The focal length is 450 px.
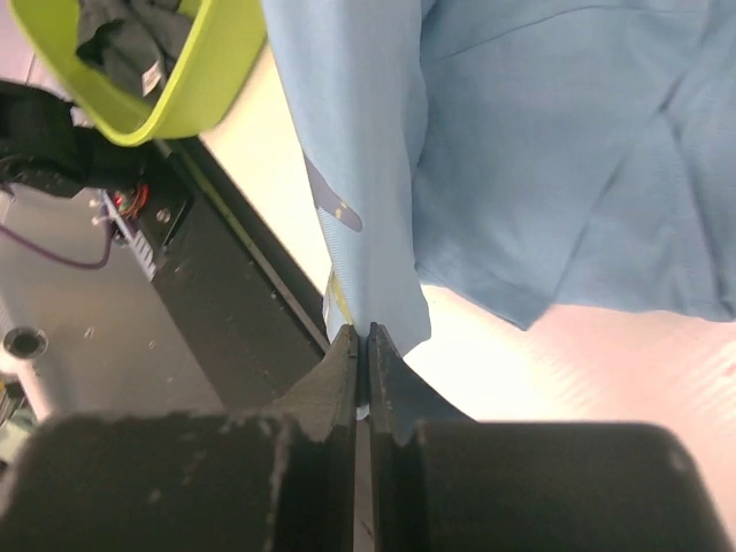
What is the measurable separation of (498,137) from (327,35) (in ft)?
0.640

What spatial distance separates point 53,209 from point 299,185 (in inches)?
17.93

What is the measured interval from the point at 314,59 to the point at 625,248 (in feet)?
0.684

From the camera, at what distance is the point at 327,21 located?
0.112 meters

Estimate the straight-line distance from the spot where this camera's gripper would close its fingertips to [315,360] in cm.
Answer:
23.5

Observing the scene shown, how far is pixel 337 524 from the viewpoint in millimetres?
63

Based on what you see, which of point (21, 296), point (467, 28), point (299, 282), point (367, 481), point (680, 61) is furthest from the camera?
point (21, 296)

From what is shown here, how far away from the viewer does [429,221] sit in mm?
312

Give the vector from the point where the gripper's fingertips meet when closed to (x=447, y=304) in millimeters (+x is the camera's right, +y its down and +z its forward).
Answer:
(55, -3, 159)

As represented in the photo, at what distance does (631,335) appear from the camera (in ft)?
0.815

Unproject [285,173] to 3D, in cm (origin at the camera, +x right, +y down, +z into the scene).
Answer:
(-7.1, -9.3, 38.3)

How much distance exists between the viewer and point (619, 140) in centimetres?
24.6

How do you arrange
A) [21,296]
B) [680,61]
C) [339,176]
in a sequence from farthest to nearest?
[21,296] → [680,61] → [339,176]

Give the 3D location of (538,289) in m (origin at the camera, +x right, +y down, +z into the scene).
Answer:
(0.104, 0.004, 0.274)

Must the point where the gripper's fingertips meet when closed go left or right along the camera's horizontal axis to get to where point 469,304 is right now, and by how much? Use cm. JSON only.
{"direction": "right", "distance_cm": 6.9}

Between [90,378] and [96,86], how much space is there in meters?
0.363

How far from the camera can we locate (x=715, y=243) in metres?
0.226

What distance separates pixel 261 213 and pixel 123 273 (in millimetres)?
240

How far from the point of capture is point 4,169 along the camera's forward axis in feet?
1.198

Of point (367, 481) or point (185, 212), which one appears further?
point (185, 212)

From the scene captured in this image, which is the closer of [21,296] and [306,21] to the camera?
[306,21]

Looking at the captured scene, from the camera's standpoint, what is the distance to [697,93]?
0.226m

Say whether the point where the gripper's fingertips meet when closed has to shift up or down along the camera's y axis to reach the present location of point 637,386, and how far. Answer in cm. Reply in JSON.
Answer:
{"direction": "down", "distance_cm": 4.1}

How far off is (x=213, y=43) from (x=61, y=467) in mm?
374

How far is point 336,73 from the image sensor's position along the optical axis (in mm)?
117

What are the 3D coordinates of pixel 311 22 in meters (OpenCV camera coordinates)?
(-0.015, -0.065, 0.111)

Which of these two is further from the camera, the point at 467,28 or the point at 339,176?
the point at 467,28
